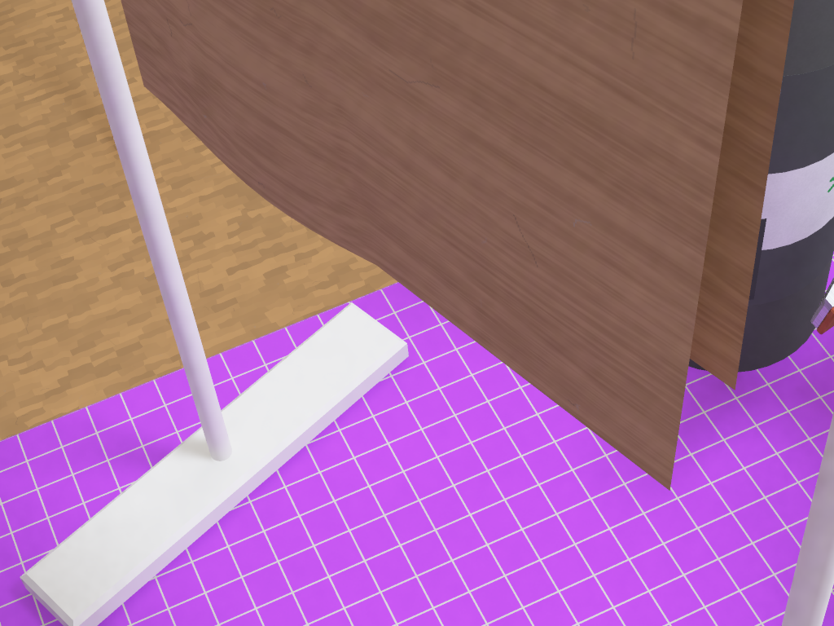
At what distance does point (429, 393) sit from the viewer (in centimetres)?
59.6

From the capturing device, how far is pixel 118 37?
2.09 metres

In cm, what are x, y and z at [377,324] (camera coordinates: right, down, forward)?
(-1.5, 0.4, 60.3)

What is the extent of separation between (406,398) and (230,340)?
1191mm

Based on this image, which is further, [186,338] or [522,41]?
[186,338]

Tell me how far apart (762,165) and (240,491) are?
338 mm

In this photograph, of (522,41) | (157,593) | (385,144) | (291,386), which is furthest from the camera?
(291,386)

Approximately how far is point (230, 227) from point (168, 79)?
1502 millimetres

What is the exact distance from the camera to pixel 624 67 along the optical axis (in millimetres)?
248

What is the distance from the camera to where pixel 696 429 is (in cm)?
57.8

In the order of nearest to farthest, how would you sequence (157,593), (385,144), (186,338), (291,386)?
(385,144) → (186,338) → (157,593) → (291,386)

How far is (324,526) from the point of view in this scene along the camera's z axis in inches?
22.18

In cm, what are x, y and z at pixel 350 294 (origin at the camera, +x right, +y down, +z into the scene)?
(-7.5, -2.1, 179.7)

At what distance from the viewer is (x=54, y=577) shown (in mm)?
544

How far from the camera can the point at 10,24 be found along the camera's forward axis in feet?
6.96

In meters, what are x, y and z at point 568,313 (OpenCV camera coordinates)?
(0.029, 0.000, 0.303)

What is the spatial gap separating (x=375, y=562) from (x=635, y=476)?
0.320 ft

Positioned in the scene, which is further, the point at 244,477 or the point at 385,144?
the point at 244,477

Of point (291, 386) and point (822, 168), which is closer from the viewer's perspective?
point (822, 168)

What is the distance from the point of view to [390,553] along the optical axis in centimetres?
55.5

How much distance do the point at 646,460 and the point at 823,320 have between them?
0.17m

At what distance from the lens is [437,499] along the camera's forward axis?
1.860 feet

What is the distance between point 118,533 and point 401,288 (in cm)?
15.0
